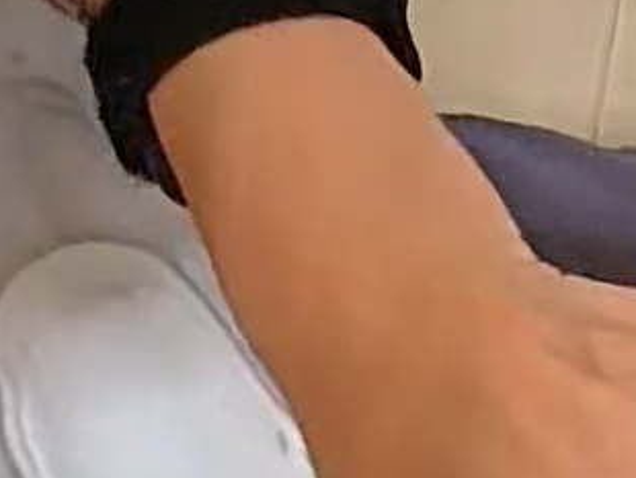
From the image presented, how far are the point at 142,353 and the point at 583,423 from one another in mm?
203

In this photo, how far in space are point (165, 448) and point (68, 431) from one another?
2.9cm

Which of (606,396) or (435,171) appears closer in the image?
(606,396)

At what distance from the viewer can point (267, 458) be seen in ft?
1.321

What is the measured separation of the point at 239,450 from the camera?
40.1 centimetres

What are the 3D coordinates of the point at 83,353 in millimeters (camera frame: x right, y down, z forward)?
(-66, 32, 384)

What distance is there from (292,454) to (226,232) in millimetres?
173

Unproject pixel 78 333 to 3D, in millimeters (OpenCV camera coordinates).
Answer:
(-67, 27, 384)

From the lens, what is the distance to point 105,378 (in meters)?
0.386

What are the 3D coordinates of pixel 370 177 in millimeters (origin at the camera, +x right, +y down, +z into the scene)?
(9, -11, 246)

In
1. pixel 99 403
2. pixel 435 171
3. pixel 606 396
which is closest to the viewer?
pixel 606 396

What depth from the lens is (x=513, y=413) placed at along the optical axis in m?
0.210

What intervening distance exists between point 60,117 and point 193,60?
15.2 centimetres

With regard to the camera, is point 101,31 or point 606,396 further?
point 101,31

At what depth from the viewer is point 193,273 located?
0.388 m

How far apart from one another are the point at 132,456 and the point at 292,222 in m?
0.169

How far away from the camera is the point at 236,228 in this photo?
0.795 feet

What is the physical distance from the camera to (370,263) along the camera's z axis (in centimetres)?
23.8

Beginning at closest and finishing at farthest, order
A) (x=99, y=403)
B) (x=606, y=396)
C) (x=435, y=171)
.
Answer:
(x=606, y=396) < (x=435, y=171) < (x=99, y=403)

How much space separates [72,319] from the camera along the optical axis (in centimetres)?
38.4

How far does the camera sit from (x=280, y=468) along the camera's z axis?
1.323 feet

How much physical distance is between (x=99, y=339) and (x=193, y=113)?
0.505ft
